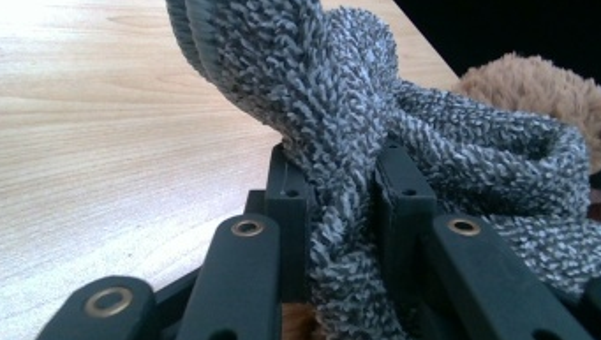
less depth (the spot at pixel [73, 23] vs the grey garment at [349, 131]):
The grey garment at [349, 131]
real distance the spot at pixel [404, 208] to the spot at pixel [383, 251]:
12 millimetres
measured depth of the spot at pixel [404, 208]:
80 millimetres
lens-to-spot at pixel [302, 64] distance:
88 millimetres
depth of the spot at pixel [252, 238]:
73 millimetres
